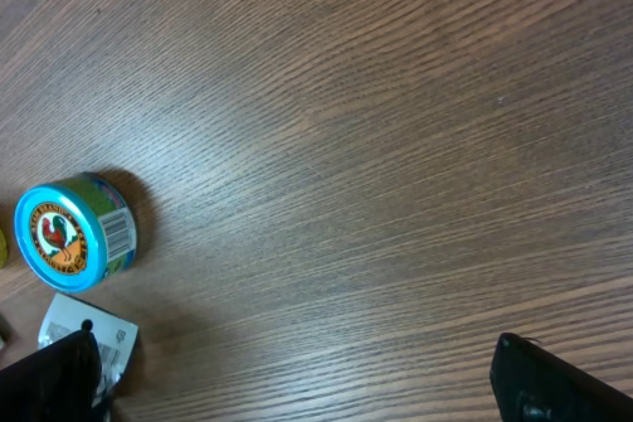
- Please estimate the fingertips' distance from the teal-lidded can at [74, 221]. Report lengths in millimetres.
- 203 millimetres
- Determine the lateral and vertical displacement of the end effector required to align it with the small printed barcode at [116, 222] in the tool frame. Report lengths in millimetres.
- 113 millimetres left, then 46 millimetres down
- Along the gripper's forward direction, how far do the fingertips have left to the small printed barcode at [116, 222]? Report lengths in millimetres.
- 154 millimetres
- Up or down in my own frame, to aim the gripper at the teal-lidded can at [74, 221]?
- down
